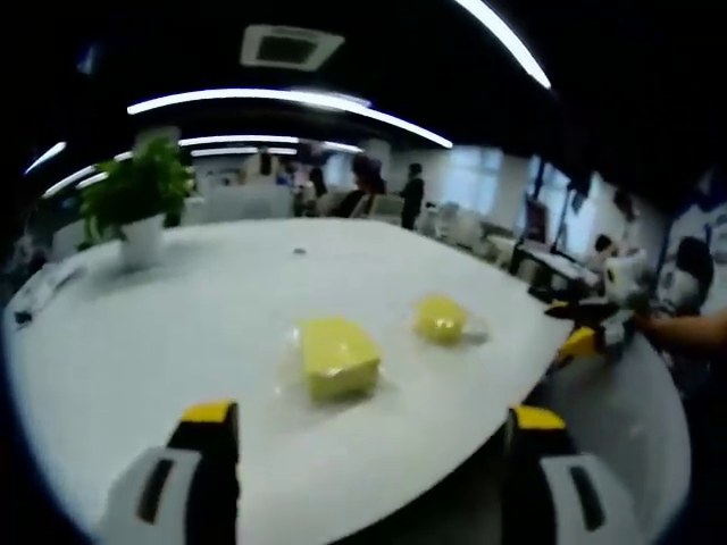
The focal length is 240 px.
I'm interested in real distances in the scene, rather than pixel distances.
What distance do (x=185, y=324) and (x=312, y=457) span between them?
262mm

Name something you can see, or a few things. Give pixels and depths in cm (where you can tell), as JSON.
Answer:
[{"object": "potted plant", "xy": [133, 204]}, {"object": "wrapped square block", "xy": [337, 357], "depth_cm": 22.1}]

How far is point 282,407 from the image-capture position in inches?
7.75

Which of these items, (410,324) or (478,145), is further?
(478,145)

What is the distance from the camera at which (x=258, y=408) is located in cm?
18.8

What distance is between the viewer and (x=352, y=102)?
3281mm

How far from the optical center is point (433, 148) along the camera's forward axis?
184.76 inches

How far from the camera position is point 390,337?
0.33 m

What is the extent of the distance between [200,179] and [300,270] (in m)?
5.51

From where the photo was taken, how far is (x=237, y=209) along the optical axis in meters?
1.02

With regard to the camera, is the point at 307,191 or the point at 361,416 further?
the point at 307,191

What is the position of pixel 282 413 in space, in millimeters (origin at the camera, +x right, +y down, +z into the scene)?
(-85, 109, 190)

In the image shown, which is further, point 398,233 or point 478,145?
point 478,145

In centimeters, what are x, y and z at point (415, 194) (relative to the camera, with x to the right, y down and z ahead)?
(62.5, -151.9, 331.5)

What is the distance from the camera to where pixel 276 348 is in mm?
271

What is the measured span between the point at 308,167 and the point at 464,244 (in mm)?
3272

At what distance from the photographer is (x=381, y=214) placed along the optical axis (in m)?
2.99

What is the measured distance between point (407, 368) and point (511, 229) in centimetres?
452.9
